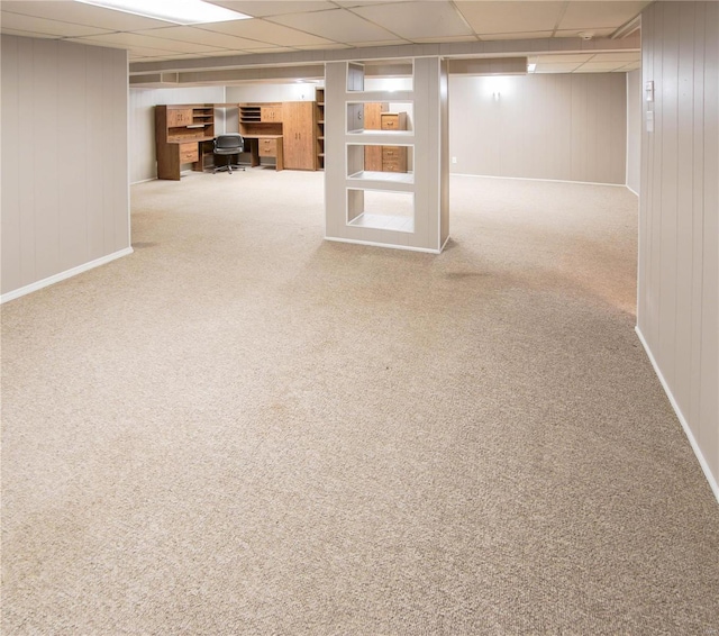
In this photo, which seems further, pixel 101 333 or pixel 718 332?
pixel 101 333

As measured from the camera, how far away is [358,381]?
3.04 metres

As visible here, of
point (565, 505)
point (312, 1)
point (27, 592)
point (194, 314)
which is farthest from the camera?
point (194, 314)

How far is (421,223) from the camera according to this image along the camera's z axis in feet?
18.8

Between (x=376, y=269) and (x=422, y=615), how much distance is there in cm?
376

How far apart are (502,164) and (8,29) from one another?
29.8 feet

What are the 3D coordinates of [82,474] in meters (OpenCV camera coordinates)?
(-1.03, 0.58, 2.24)

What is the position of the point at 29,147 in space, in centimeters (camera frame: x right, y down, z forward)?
(-237, -122, 433)

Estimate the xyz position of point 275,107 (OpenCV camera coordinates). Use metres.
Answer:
(-1.75, -4.40, 12.59)

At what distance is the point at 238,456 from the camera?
93.4 inches

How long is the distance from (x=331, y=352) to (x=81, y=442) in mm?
1395

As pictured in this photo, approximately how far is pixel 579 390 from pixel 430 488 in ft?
3.74

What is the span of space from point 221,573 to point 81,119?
422cm

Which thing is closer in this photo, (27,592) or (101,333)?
(27,592)

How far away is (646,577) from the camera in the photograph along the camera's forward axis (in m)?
1.71

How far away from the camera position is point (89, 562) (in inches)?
70.9

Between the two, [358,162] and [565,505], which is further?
[358,162]

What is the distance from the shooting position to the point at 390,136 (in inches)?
225

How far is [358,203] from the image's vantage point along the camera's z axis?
6.41m

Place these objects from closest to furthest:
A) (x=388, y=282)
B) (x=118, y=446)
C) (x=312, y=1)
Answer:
(x=118, y=446) < (x=312, y=1) < (x=388, y=282)

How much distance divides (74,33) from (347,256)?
2717 mm

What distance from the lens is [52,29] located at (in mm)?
3914

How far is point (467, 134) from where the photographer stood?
1159cm
